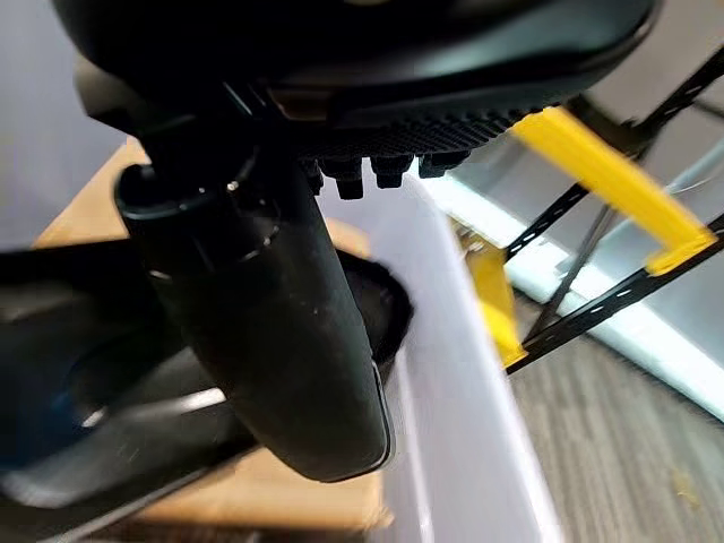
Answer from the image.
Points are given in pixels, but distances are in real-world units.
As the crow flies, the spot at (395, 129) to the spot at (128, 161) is 12.8 in.
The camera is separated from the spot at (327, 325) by 2.7 in.
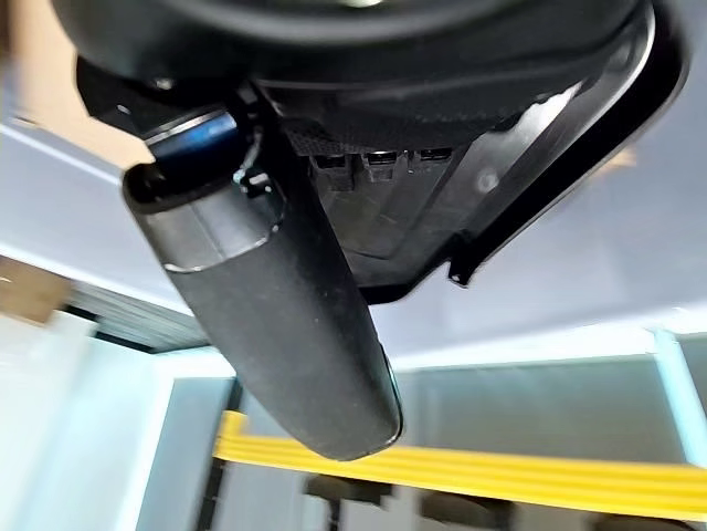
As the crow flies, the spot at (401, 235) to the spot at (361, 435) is 4.8 in.
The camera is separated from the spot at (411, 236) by 7.6 in.
